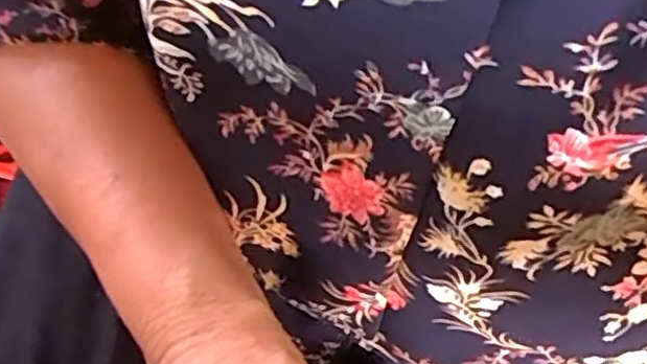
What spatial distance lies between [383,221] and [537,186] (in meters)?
0.051

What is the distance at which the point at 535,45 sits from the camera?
0.148m

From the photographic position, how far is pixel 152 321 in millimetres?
189

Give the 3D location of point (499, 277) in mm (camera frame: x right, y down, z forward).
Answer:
(47, 26, 186)

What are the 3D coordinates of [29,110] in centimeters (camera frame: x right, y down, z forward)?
(-8.9, -2.1, 21.8)

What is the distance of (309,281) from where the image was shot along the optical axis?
23.0 centimetres

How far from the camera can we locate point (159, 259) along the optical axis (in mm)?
192

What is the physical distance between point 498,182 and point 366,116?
0.040 meters

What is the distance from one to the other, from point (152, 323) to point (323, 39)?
8.7 centimetres

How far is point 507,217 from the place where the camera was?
0.557ft

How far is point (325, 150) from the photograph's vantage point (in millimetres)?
204

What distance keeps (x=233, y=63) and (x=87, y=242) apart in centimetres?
6.8

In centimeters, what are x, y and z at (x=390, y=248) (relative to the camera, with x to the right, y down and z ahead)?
(1.9, 1.9, 19.9)

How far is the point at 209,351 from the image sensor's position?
176 millimetres

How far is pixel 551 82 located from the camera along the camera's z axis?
0.150 m

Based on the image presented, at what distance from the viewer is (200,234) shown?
202mm

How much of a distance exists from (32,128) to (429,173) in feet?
0.400

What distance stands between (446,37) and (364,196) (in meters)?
0.058
